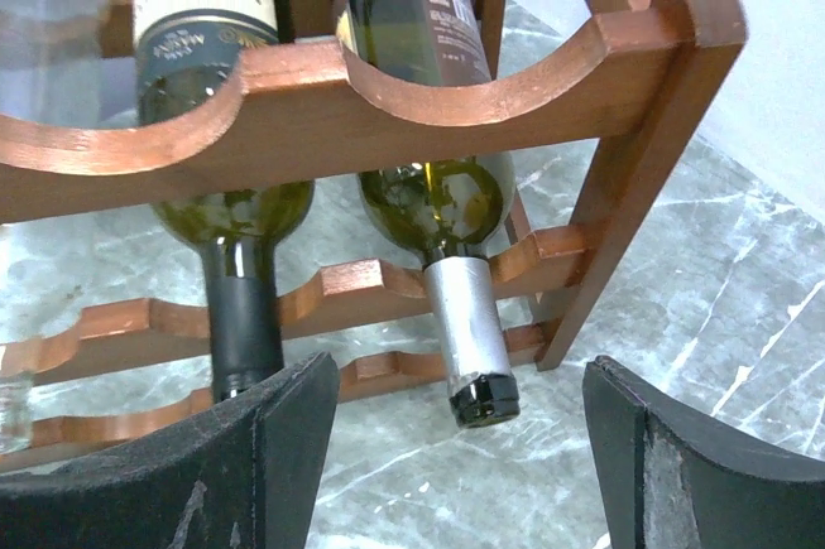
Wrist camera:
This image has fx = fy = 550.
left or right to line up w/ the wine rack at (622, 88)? Right.
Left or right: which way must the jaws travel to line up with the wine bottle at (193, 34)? Left.
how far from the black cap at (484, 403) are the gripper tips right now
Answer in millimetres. Approx. 72 mm.
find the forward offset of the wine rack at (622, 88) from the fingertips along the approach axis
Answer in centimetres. Approx. 7.1 cm.
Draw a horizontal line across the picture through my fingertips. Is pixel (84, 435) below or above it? Below.
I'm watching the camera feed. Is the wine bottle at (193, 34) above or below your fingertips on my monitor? Above.
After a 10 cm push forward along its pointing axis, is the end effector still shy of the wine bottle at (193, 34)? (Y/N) Y.
